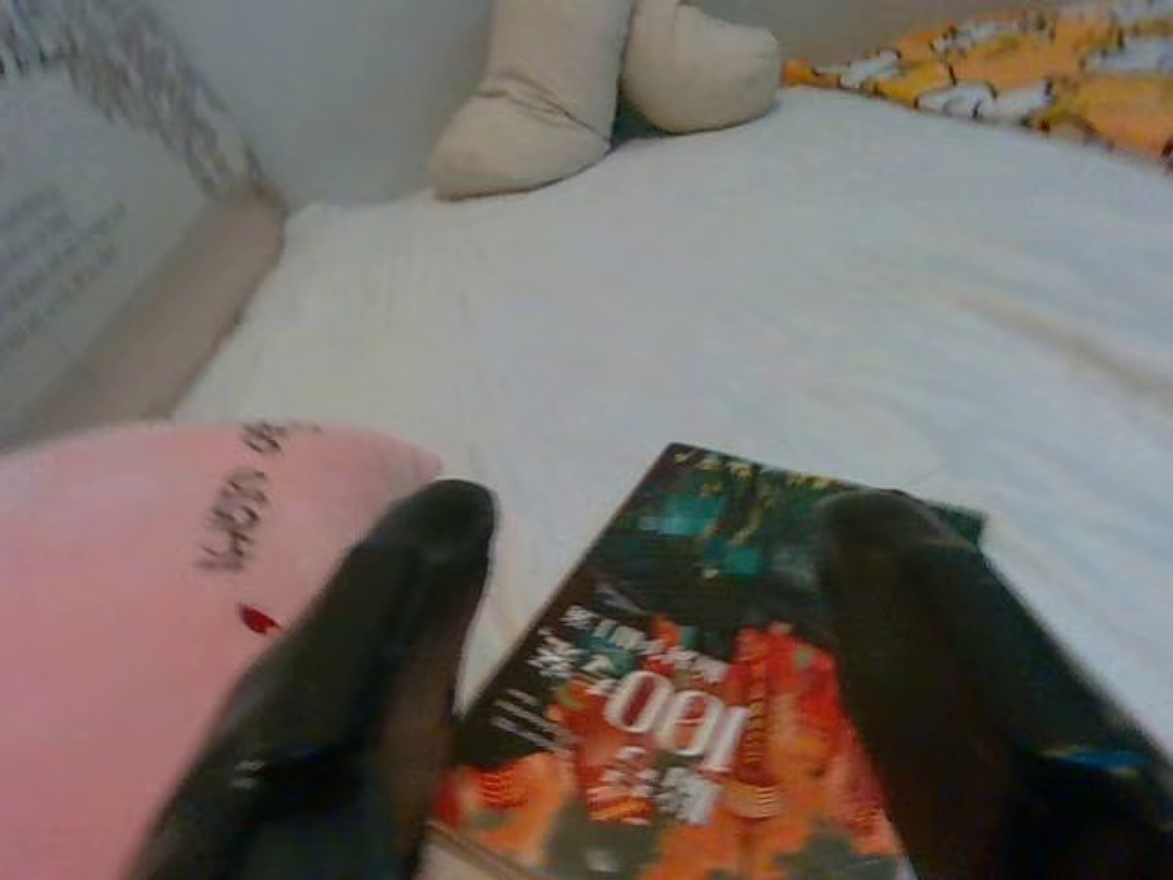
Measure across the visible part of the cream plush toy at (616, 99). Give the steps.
Actual size ≈ 37.9 cm
Opposite edges: (470, 99), (774, 99)
Size in the image = 774 - 470 = 304 px
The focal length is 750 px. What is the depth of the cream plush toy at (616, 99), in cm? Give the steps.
Depth = focal length × actual size / size in the image = 750 × 37.9 / 304 = 93.5 cm
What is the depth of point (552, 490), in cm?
40.5
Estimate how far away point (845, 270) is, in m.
0.546
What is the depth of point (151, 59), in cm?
88.0
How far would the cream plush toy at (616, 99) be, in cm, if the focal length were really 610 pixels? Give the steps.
Depth = focal length × actual size / size in the image = 610 × 37.9 / 304 = 76.0 cm
